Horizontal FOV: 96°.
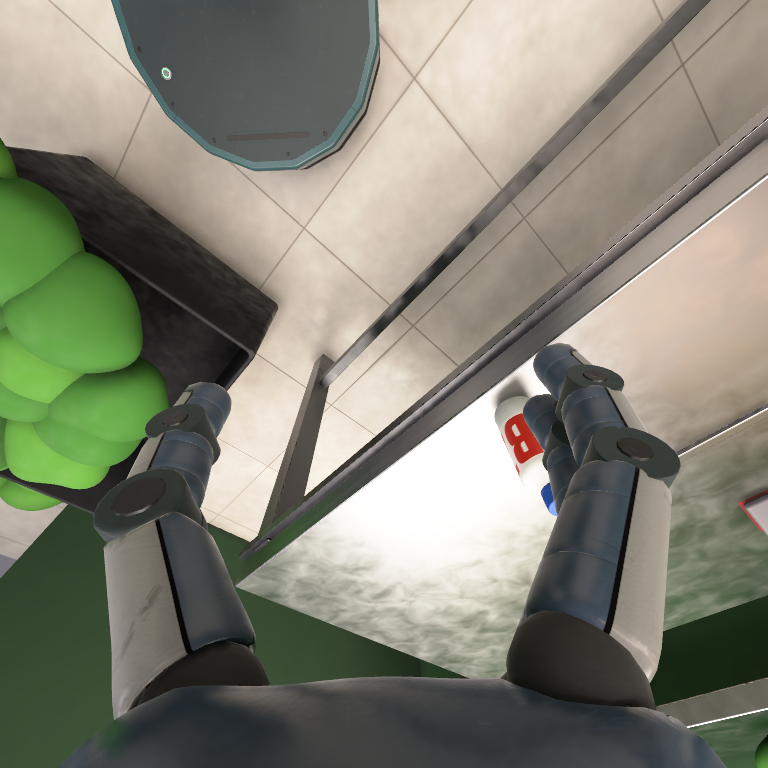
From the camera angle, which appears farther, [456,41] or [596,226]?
[596,226]

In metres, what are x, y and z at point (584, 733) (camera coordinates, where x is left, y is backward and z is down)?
(-0.019, -0.032, 0.032)

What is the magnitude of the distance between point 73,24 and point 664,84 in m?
1.533

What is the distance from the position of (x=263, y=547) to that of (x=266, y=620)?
149.4 centimetres

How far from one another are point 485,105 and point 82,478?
1487mm

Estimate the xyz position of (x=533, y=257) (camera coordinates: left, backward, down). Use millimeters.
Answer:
(-507, -1174, -429)

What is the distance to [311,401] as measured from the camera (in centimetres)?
109.6

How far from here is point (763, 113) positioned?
1.130 feet

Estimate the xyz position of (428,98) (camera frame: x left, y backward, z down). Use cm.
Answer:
(-12.1, -94.5, -77.9)

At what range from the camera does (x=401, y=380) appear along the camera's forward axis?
1435mm

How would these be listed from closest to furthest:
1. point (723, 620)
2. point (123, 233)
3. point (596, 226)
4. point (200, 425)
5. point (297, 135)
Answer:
1. point (200, 425)
2. point (297, 135)
3. point (123, 233)
4. point (596, 226)
5. point (723, 620)

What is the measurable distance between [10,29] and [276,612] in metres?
2.377

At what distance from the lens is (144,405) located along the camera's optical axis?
840 mm

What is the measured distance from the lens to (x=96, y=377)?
793mm

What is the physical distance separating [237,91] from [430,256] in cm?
66.5

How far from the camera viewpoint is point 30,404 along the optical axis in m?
0.789

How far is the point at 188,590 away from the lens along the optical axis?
0.056 metres

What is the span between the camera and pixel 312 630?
194.9cm

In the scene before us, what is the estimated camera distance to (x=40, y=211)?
65.1 cm

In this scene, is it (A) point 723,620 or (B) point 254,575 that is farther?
(A) point 723,620

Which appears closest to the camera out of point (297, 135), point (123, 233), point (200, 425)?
point (200, 425)

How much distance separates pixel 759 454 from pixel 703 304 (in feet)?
0.985

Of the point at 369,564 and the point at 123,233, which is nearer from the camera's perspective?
the point at 369,564
